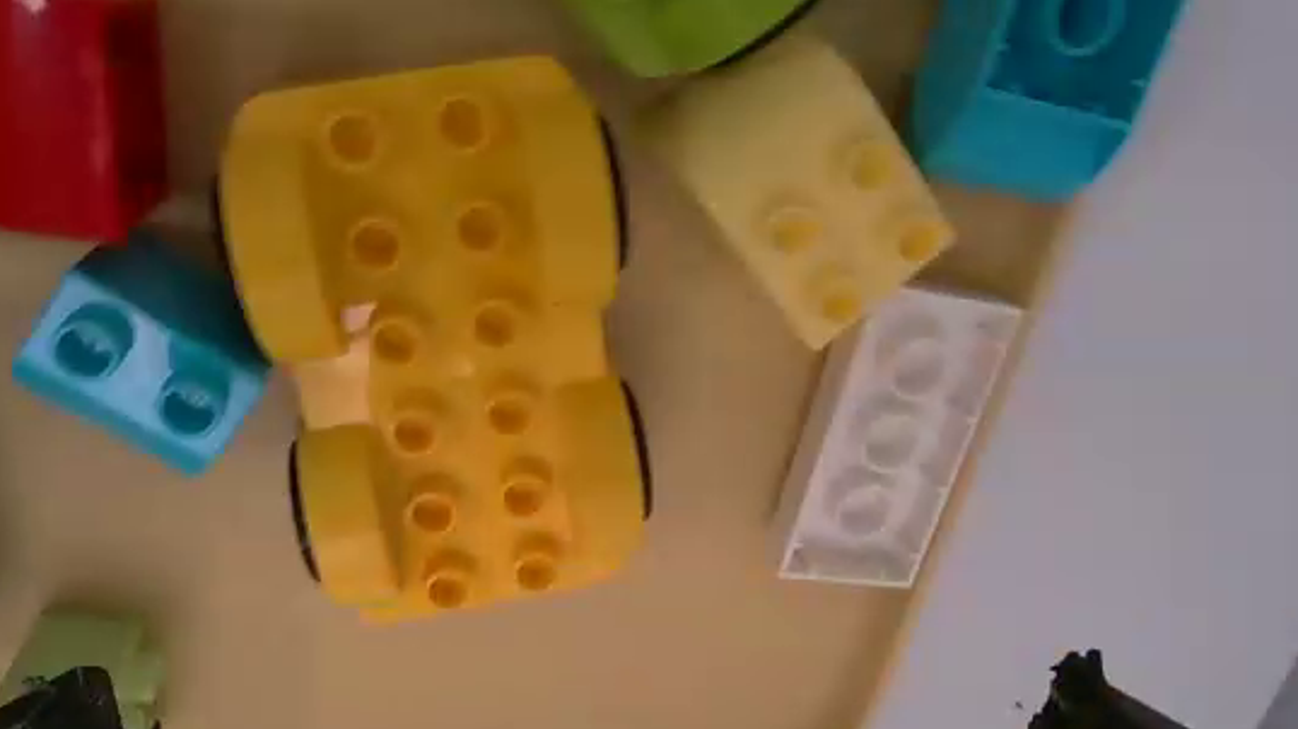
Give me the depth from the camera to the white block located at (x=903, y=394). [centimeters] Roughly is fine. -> 19 centimeters.
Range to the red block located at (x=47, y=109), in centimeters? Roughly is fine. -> 13 centimeters.
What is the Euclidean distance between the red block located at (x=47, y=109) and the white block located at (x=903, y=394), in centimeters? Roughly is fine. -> 15 centimeters.
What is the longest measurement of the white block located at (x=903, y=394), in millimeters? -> 64 millimeters.
